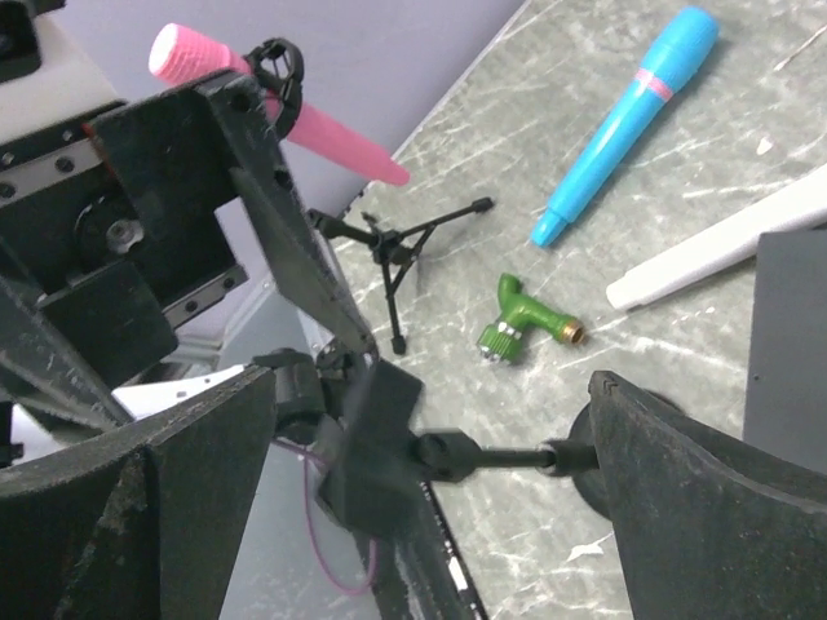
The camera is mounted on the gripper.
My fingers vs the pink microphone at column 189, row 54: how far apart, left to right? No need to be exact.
Left by 17 centimetres.
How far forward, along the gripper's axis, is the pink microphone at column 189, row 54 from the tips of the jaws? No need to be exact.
Roughly 28 centimetres.
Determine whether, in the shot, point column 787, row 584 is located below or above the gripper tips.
Below.
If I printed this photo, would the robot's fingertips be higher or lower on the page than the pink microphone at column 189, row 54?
Lower.
